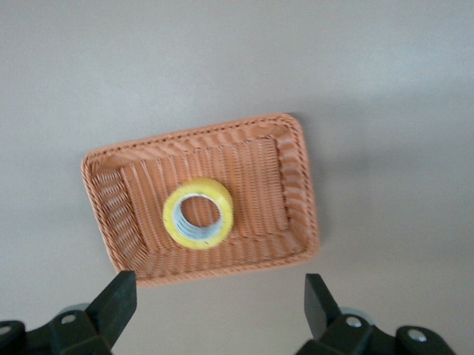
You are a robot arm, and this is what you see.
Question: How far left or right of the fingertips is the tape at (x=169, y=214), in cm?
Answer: Left 10.2 cm.

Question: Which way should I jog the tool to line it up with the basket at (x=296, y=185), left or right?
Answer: Right.

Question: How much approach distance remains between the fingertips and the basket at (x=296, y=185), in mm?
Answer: About 301 mm.

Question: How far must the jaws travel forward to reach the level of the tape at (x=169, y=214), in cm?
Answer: About 29.8 cm.

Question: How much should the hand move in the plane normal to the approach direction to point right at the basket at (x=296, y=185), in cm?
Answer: Right 10.2 cm, up 2.9 cm.

